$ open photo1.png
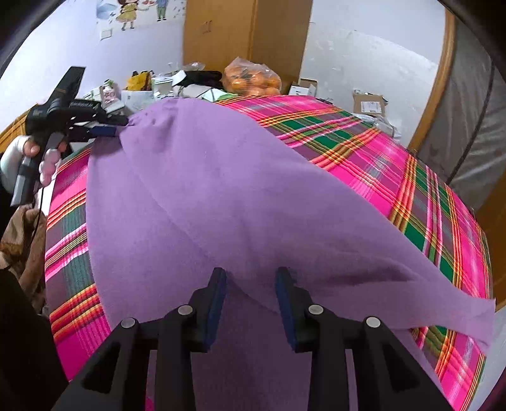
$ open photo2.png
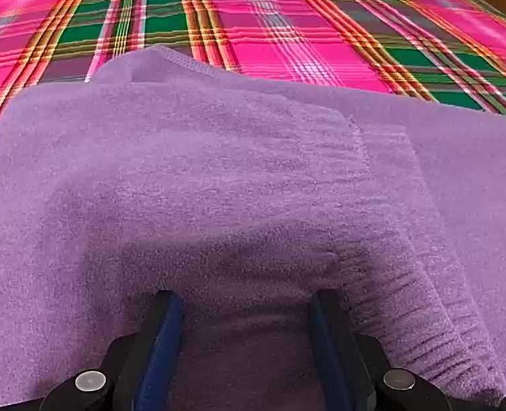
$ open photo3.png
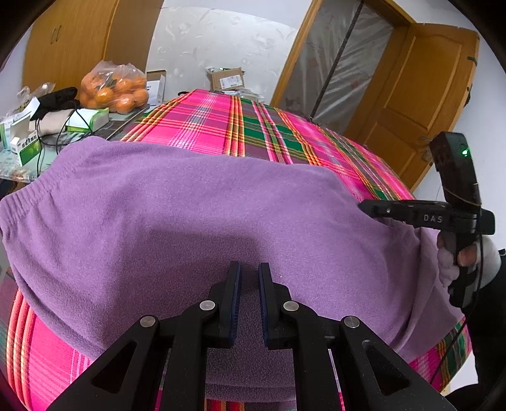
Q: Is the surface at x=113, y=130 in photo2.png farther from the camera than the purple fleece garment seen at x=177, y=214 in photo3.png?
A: Yes.
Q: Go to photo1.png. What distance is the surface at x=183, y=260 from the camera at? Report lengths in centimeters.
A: 13.2cm.
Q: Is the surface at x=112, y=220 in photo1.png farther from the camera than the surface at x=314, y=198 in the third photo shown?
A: No.
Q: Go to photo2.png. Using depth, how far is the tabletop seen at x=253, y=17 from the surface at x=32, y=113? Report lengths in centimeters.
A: 23.7cm.
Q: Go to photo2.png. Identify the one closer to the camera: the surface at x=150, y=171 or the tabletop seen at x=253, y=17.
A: The surface at x=150, y=171.
